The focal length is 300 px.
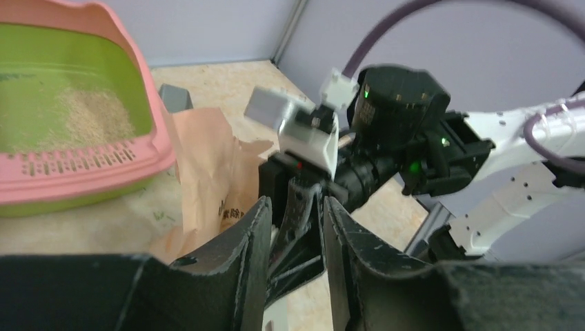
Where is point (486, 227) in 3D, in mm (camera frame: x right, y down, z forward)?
(312, 103, 489)

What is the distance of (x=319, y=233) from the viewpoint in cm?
23.7

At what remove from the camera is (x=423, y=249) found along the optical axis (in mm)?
703

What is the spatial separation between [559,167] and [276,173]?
1.337 feet

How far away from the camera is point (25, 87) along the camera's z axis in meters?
0.513

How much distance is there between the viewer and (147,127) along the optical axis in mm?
543

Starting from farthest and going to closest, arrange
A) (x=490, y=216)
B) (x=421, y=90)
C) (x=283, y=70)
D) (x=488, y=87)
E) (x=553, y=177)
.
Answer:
(x=283, y=70), (x=488, y=87), (x=490, y=216), (x=553, y=177), (x=421, y=90)

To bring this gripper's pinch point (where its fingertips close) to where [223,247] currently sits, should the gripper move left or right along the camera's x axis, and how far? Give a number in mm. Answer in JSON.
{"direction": "left", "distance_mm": 21}

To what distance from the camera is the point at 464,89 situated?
0.761 m

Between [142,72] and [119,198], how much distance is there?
0.203m

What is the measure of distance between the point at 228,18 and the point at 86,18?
0.360 m

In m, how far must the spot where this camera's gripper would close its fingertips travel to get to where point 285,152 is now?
0.096

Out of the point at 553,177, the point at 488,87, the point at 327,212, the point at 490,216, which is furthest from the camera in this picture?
the point at 488,87

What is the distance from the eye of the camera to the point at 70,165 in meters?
0.369

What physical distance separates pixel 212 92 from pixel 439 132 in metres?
0.601

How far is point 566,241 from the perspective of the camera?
72.8 cm

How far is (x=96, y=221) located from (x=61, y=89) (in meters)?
0.288

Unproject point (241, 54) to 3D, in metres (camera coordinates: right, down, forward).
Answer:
(-0.177, -0.353, 0.947)

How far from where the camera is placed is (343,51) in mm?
927

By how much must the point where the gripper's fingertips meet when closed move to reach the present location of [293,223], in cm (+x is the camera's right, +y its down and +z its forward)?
(-0.3, 2.4, 7.3)

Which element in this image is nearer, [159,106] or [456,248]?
[159,106]

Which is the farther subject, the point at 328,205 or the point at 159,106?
the point at 159,106

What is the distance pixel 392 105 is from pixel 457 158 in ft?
0.343

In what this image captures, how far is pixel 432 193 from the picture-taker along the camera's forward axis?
0.295 meters

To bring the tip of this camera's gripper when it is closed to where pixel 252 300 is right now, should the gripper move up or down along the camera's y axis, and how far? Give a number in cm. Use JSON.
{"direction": "down", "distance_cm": 1.8}

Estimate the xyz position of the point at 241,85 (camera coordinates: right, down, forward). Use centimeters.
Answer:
(-15.8, -22.6, 83.6)
